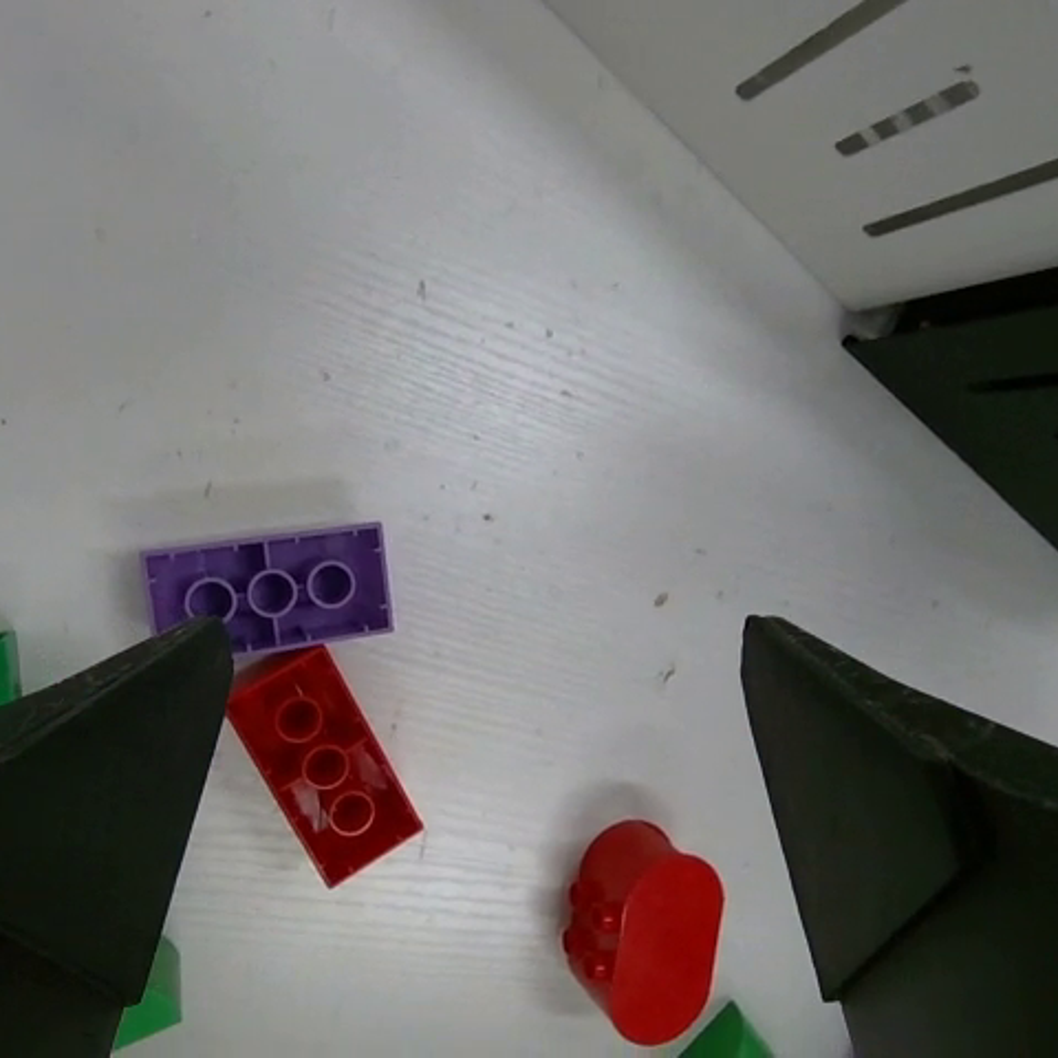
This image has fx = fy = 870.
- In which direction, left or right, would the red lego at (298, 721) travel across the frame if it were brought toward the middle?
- right
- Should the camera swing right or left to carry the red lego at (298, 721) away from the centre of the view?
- right
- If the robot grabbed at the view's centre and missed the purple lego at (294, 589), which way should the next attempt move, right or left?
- left
